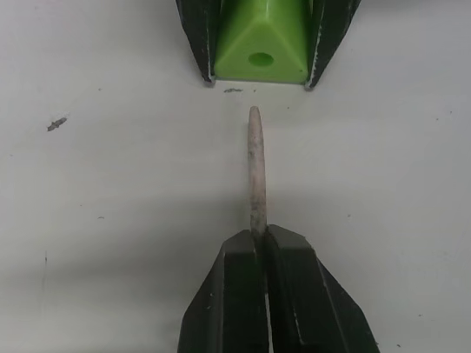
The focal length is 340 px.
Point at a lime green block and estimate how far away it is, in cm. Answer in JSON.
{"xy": [262, 32], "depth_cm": 9.1}
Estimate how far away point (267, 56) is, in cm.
10.2
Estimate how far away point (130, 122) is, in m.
0.111
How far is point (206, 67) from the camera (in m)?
0.104
